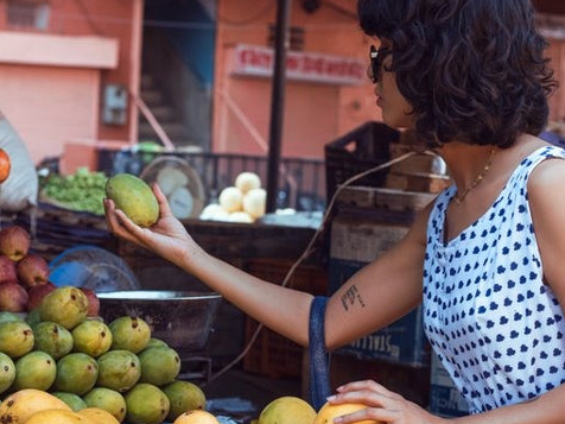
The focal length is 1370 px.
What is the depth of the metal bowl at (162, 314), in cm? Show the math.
Endpoints: (96, 296), (222, 303)
Real size ~ 37.0 cm
Size in pixels = sqrt((222 - 96)**2 + (303 - 296)**2) = 126 px
Depth = focal length * real size / size in pixels = 1370 * 37.0 / 126 = 402.3 cm
